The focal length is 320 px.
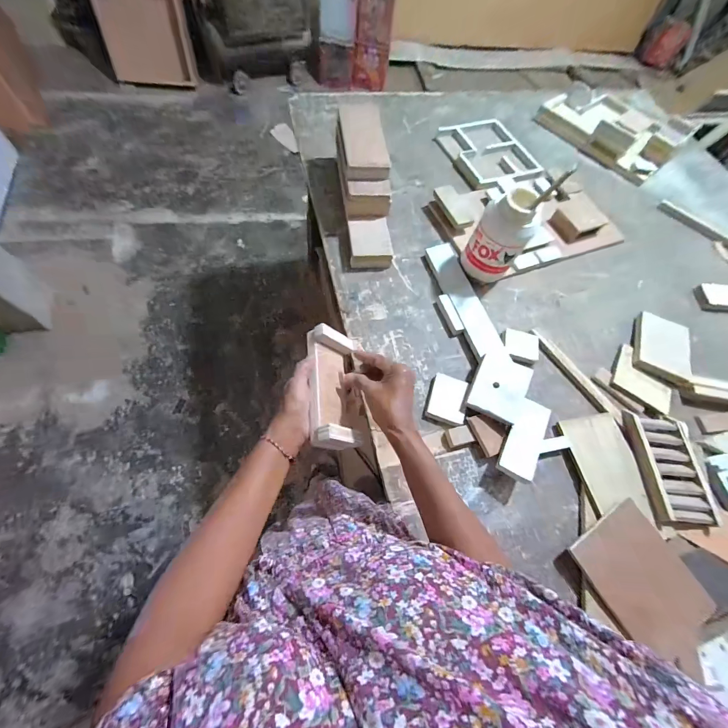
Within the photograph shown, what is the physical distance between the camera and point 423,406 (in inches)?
21.38

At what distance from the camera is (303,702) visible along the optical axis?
0.19 m

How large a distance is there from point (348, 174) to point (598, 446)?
0.67 meters

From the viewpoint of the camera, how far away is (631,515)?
1.617ft

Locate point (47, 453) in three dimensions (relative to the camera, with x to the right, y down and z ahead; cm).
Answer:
(-124.6, 35.3, 127.8)

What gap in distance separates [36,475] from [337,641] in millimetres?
1624

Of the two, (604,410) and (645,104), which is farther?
(645,104)

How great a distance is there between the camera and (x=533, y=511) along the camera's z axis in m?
0.51

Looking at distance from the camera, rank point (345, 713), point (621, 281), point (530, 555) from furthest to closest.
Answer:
point (621, 281), point (530, 555), point (345, 713)

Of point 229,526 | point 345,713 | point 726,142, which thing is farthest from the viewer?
point 726,142

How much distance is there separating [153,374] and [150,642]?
4.680 ft

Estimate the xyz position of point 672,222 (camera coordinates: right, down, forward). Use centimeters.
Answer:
(81.6, -37.3, 85.7)

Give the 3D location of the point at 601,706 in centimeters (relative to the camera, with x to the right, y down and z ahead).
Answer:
(12.0, 17.3, 16.4)

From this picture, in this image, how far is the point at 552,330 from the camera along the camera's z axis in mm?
658

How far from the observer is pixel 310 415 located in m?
0.41

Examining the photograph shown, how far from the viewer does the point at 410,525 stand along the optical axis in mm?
475

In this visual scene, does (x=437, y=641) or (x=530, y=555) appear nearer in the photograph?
(x=437, y=641)

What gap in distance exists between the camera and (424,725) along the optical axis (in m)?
0.17

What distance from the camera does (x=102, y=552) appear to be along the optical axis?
3.889ft

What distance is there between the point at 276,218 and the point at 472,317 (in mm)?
1701

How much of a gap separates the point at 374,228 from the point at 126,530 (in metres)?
1.39

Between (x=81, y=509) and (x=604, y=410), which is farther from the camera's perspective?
(x=81, y=509)

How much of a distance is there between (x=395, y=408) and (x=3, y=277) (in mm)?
1767
